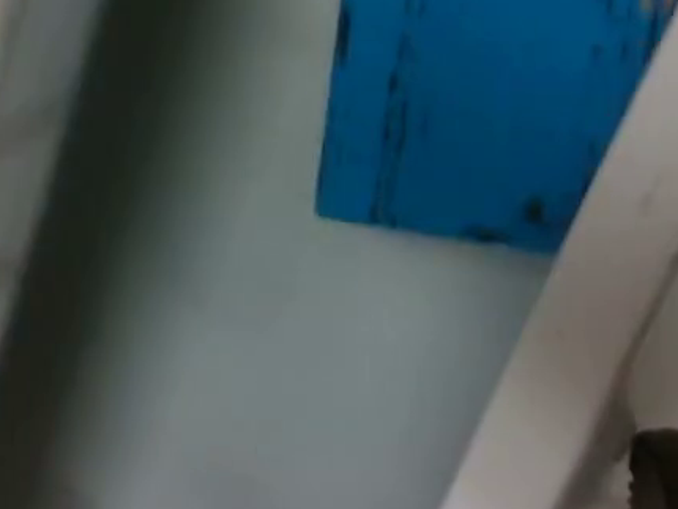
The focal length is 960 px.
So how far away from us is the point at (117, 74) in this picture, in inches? 10.0 in
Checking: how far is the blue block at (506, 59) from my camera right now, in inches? 6.7 in
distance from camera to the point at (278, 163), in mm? 226 mm
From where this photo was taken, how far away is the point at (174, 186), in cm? 24.2 cm
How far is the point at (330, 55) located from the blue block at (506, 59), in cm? 5.7 cm
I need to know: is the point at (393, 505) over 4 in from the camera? Yes
